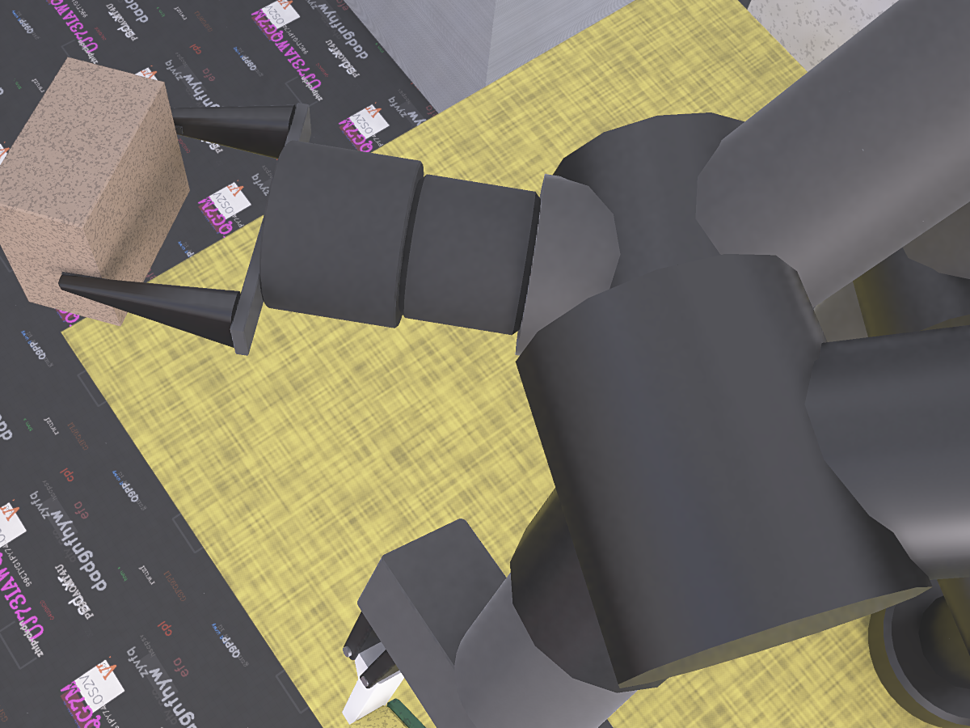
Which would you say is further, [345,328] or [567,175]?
[345,328]

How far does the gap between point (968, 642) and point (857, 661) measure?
0.381ft

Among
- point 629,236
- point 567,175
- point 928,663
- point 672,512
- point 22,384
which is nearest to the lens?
point 672,512

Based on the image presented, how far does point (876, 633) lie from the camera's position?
777 millimetres

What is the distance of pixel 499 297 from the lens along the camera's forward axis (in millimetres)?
491

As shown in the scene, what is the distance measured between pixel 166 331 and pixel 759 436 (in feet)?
2.142

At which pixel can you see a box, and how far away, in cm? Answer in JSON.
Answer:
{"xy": [90, 185], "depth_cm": 47.2}

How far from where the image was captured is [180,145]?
6.441 feet

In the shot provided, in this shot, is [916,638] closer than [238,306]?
No

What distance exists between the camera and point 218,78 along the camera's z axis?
202.2 cm

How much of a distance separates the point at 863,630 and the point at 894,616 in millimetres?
36

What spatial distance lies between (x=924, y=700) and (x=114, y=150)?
2.003 feet

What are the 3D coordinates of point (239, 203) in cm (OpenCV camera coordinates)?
(-42.1, -27.5, 192.8)

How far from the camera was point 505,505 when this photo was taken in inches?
31.96

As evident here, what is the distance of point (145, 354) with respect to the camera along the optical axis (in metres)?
0.836

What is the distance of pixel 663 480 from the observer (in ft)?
0.884

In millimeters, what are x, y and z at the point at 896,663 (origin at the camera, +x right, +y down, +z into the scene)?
(277, 201, 755)

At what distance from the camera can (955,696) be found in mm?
748
